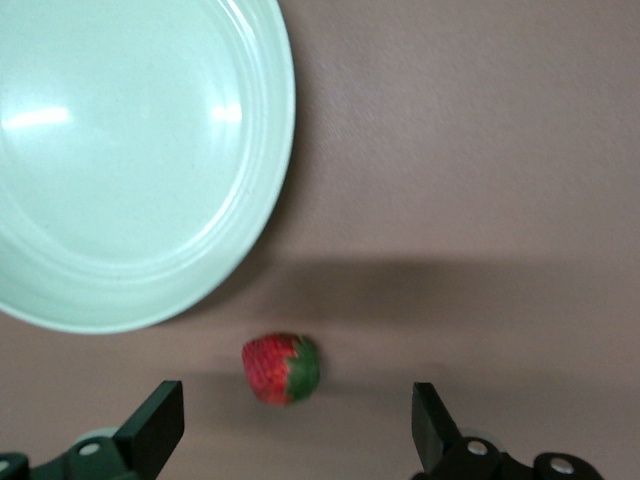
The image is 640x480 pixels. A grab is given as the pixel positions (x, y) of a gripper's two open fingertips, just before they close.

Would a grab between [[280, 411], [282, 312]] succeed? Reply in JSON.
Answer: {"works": true}

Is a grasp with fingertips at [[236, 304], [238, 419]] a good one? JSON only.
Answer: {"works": false, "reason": "slips"}

